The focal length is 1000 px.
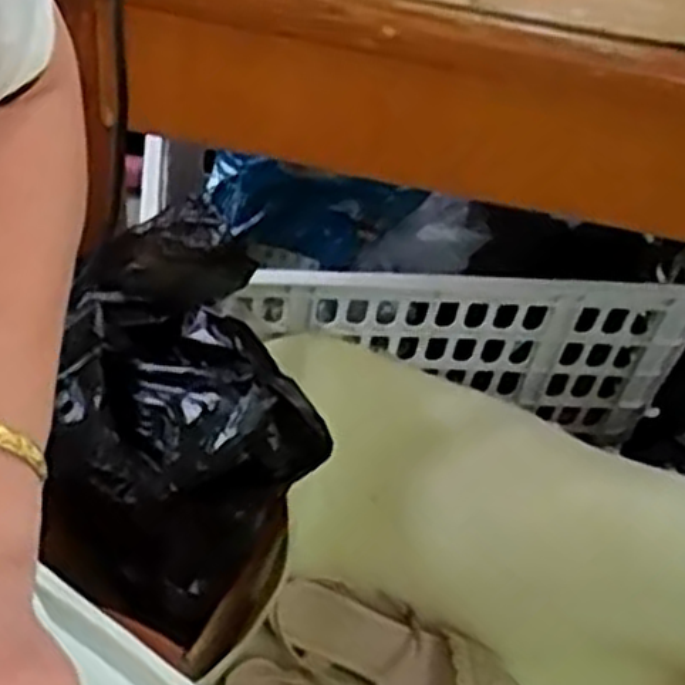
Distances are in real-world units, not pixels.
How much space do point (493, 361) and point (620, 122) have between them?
0.412 meters

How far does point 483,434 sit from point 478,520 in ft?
0.240

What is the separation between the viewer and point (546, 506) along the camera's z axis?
820mm

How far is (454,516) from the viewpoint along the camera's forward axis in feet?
2.794

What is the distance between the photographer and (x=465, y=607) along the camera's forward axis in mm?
842

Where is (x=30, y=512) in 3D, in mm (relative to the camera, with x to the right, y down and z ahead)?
(-106, 58, 334)

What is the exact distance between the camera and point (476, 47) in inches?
19.43

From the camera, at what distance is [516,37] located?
1.606ft

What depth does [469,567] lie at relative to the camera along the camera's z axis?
845mm

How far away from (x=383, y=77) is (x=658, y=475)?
16.18 inches

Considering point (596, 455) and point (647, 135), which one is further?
point (596, 455)

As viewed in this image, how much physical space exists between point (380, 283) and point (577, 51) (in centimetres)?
34.0

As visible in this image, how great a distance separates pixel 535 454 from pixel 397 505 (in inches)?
5.09

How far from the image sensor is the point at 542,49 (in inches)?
19.35

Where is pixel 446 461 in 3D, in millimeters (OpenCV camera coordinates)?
(88, 102, 856)

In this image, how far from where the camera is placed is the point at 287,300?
81.9cm

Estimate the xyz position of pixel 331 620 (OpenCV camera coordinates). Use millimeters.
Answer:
(-10, 239, 852)

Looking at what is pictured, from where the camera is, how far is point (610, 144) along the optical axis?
53.3cm

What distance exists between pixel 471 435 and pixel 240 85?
0.405 metres

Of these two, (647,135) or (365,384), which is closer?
(647,135)
